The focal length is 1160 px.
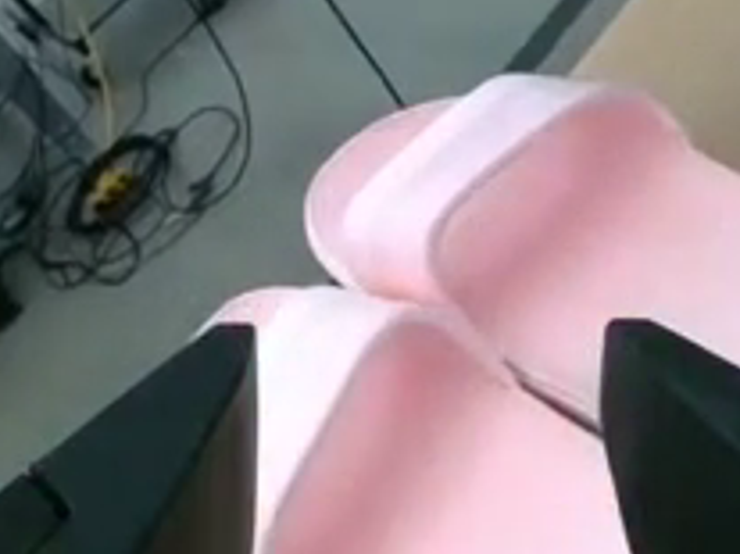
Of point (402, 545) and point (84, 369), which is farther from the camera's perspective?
point (84, 369)

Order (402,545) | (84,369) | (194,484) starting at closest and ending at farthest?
(194,484) → (402,545) → (84,369)

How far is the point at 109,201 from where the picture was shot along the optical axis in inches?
97.63

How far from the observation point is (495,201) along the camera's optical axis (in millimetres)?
345

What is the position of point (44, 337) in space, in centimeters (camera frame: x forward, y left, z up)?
(235.1, 66.6, -12.1)

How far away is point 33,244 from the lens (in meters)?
2.57

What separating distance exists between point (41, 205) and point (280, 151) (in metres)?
0.64

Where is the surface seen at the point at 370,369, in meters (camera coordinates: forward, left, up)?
(0.318, 0.001, -0.024)

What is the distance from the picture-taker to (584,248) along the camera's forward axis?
13.83 inches

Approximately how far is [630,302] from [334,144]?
6.505ft

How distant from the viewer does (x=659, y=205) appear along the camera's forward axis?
13.77 inches

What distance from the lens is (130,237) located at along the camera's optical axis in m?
2.42

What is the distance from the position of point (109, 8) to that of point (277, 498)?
2.84 meters

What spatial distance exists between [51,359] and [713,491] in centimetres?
231.6

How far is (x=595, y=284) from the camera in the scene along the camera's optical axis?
34.5 centimetres

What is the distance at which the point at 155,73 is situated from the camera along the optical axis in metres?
2.84

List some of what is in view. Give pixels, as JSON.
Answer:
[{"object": "pink slides", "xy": [663, 309]}]

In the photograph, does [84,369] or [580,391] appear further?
[84,369]
